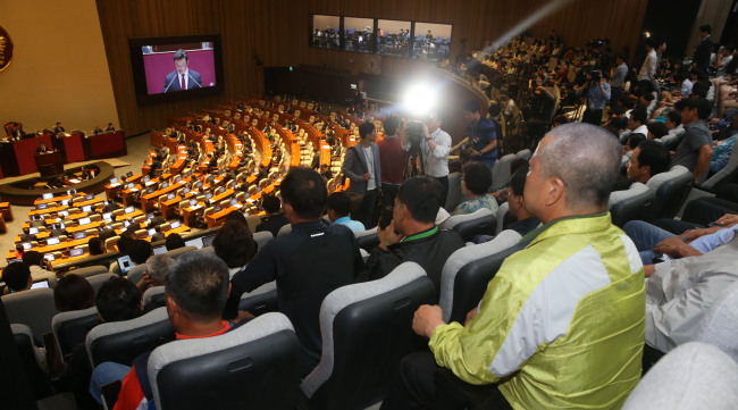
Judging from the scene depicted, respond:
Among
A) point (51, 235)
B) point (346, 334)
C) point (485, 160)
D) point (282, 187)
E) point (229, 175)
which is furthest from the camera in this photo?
point (229, 175)

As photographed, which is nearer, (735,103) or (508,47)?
(735,103)

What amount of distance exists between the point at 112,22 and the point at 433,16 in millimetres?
10967

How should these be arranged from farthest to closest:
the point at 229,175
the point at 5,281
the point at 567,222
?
the point at 229,175 > the point at 5,281 > the point at 567,222

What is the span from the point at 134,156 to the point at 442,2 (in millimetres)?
12013

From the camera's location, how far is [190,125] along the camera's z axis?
15156 millimetres

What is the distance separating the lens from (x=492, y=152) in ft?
17.0

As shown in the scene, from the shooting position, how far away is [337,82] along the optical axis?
756 inches

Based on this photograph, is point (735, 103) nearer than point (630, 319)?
No

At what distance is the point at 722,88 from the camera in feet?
21.1

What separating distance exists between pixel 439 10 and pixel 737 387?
59.7 ft

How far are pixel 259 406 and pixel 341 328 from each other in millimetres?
351

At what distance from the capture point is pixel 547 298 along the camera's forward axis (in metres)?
1.07

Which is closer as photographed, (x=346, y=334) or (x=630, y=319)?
(x=630, y=319)

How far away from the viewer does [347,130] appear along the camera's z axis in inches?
549

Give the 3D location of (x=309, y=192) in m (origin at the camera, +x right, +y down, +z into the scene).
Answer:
(-0.27, -0.06, 2.06)

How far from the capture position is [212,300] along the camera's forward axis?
5.09 ft

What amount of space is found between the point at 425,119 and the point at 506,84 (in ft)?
20.8

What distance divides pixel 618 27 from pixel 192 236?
14.5m

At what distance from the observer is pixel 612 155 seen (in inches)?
45.3

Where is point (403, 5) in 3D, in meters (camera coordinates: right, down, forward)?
(1.35, -7.77, 17.61)

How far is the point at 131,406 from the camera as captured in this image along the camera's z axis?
1.49 metres

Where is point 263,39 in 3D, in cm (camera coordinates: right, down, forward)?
(-454, -716, 1956)
